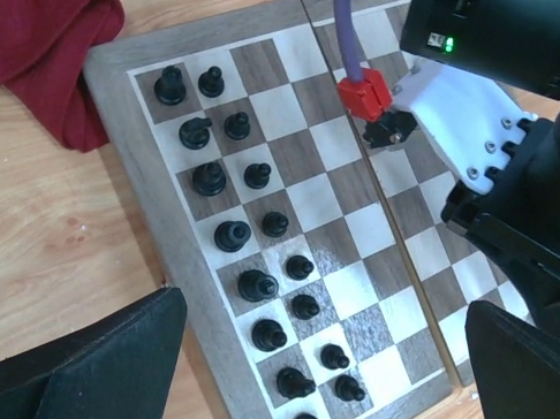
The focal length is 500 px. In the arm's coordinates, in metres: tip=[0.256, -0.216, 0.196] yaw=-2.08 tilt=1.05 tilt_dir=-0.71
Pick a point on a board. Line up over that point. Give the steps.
Board: pixel (257, 43)
Spot straight below the gripper: (236, 309)
Offset right in the image ≈ 0.005 m
Offset up in the image ≈ 0.166 m
Image right, in the arm's axes = (cos(yaw), sin(yaw)) = (cos(-2.08), sin(-2.08)) = (-0.487, -0.873)
Image up, in the arm's axes = (-sin(yaw), cos(yaw)) = (0.873, -0.487)
Move = offset right * image right + offset up * image up = 0.005 * (-0.487, -0.873) + 0.166 * (0.873, -0.487) = (0.142, -0.085) m
New position = tip + move = (0.256, -0.216) + (0.142, -0.085) = (0.398, -0.301) m
Distance to move = sqrt(0.142^2 + (-0.085)^2) = 0.165 m
Lined up to begin with (within 0.02 m)? 0.165 >= 0.02, so no
